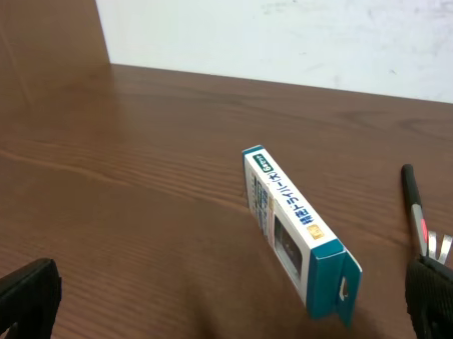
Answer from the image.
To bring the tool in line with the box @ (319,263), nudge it right.
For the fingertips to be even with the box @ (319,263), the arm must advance 85 mm.
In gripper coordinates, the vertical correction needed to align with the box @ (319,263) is 78 mm down.
